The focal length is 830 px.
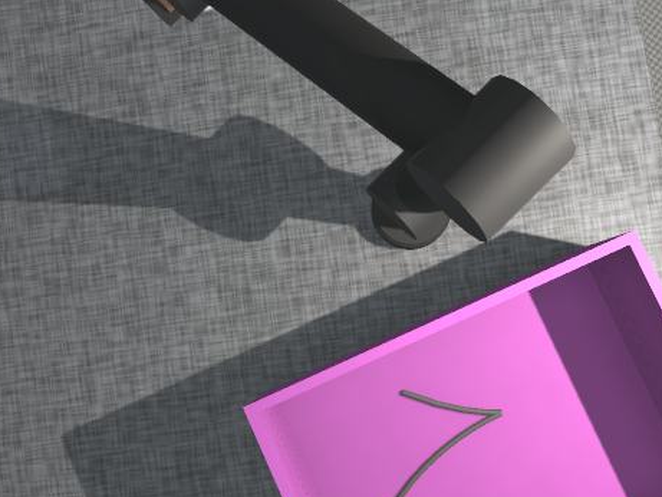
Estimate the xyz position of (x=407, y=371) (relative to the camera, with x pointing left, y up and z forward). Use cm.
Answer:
(-8.6, -13.9, 93.3)

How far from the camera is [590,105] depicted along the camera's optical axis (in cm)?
95.1

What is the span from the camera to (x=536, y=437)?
920 mm

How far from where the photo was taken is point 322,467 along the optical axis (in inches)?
36.55

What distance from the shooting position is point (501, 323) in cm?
93.2

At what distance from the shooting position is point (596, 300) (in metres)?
0.929

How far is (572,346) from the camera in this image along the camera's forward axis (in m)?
0.926

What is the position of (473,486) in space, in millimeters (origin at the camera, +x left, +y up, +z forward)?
(-158, -265, 919)

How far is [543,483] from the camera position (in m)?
0.915

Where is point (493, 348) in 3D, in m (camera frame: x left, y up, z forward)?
(-0.182, -0.112, 0.930)

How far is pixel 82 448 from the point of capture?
3.104 feet

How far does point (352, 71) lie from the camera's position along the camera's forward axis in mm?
508
